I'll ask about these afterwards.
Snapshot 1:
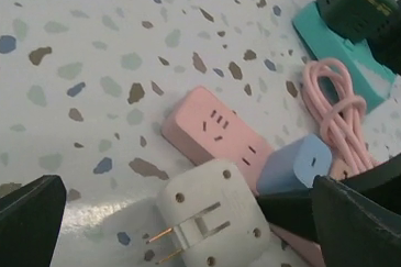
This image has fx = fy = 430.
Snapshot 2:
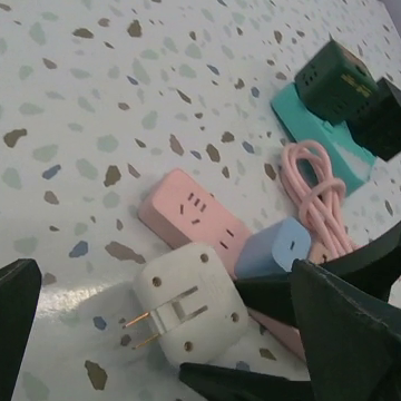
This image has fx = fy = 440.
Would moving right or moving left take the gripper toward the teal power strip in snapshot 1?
Right.
